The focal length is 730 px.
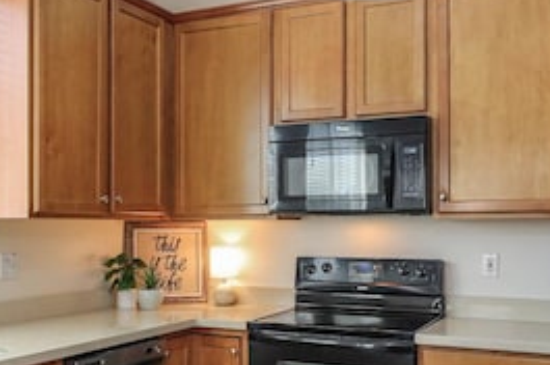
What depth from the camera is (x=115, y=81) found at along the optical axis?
3.16 meters

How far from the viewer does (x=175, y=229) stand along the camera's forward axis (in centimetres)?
371

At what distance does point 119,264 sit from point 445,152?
5.41ft

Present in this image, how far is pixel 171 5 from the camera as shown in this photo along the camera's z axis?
4.04 m

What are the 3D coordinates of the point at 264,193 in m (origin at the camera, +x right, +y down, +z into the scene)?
(-0.05, 0.06, 3.38)

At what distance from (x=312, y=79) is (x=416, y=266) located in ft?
3.19

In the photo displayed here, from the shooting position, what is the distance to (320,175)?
322cm

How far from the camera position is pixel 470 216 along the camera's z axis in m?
3.02

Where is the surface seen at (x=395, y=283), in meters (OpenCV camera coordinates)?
(0.55, 0.47, 3.36)

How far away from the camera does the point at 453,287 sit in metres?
3.31

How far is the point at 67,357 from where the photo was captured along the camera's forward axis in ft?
7.98

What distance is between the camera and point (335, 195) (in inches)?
125

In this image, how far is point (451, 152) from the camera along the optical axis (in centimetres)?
302

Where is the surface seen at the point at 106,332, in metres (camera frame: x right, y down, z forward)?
(-0.64, 0.57, 2.70)

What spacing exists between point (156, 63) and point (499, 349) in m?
2.00

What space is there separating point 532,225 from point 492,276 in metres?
0.28

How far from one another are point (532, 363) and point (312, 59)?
62.8 inches

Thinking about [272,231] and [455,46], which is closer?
[455,46]

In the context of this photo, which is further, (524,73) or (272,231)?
(272,231)

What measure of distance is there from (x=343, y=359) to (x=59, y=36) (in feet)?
5.48
